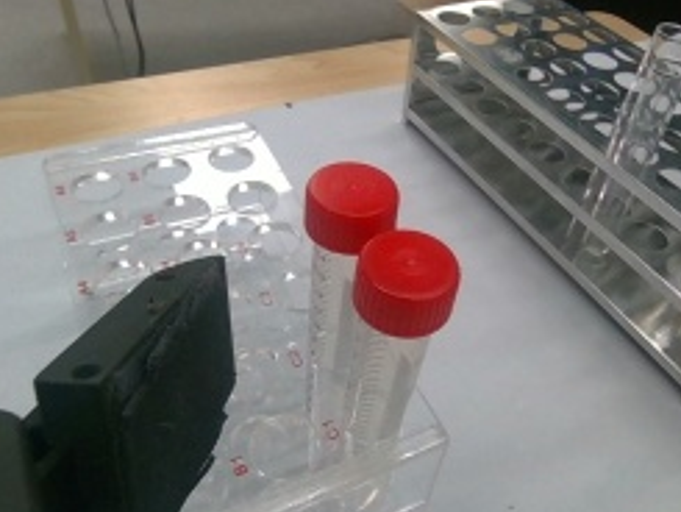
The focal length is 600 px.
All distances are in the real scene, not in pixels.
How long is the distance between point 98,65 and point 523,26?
169.7 cm

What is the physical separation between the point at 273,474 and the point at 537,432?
0.131 m

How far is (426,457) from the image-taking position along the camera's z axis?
15.2 cm

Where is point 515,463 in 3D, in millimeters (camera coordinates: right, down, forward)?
(67, 80, 223)

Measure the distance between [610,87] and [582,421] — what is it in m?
0.165

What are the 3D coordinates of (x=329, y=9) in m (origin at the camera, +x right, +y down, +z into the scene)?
(-0.033, -0.891, 2.227)

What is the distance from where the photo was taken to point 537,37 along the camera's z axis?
1.073 feet

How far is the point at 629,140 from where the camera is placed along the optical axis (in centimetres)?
24.6

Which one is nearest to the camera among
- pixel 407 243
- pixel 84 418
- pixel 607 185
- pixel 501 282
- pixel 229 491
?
pixel 84 418

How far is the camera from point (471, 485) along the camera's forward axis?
21.6 cm

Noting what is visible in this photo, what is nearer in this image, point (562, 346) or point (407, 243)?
point (407, 243)

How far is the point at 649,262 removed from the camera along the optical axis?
0.244 m

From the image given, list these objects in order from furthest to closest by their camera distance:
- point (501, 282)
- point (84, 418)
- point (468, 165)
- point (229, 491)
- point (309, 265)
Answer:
point (468, 165) > point (501, 282) > point (309, 265) > point (229, 491) > point (84, 418)

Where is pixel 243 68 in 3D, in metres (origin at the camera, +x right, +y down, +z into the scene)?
(-0.072, -0.143, 0.473)

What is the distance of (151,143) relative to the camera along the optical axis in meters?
0.237

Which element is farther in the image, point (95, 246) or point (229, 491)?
point (95, 246)

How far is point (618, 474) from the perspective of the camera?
8.67 inches

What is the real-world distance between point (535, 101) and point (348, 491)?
20.6 centimetres

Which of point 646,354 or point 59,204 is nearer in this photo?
point 59,204

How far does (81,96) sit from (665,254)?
0.380 m

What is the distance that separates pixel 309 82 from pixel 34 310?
0.886ft

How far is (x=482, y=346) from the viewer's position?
263 millimetres

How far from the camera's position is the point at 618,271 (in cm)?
26.8
